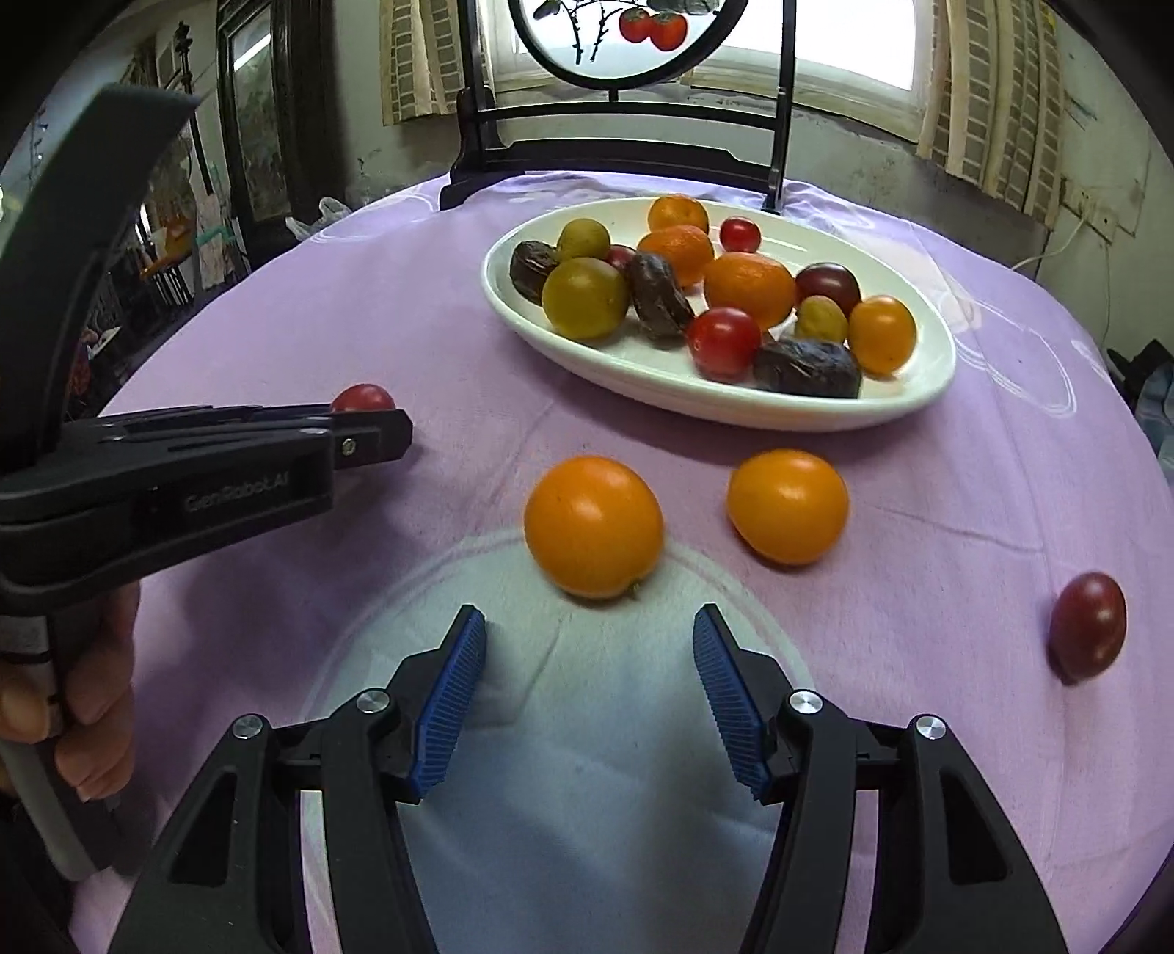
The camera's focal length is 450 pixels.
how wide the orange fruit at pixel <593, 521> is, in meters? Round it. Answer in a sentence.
The span of the orange fruit at pixel <593, 521> from edge to edge is 0.04 meters.
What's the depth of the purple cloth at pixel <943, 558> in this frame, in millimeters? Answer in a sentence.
From where the picture was taken, the purple cloth at pixel <943, 558> is about 132 millimeters away.
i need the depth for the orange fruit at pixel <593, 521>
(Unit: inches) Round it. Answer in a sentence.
The estimated depth of the orange fruit at pixel <593, 521> from the camera is 5 inches.
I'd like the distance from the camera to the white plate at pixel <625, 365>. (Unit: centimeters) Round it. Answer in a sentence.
From the lens, the white plate at pixel <625, 365> is about 14 centimeters away.
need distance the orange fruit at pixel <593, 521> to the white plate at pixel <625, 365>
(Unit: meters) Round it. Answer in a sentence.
The vector from the orange fruit at pixel <593, 521> to the white plate at pixel <625, 365> has a length of 0.05 meters.
